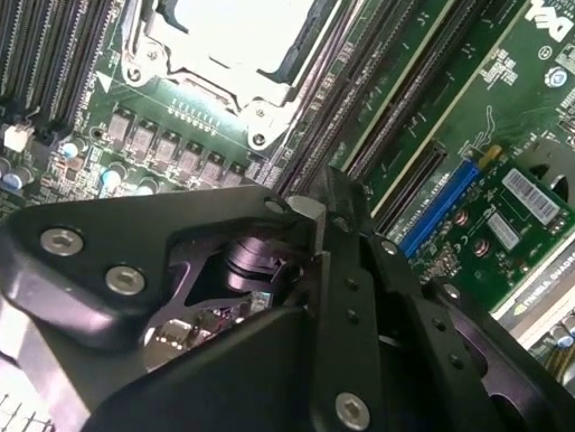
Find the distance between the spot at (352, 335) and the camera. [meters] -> 0.079 meters
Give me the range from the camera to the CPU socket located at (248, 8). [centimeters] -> 16.0 centimeters
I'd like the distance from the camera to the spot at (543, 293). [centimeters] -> 14.1 centimeters
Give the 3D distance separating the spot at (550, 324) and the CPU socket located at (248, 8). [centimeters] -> 20.5 centimeters
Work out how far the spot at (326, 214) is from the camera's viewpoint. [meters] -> 0.129 meters
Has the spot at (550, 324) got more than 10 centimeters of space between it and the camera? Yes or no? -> yes
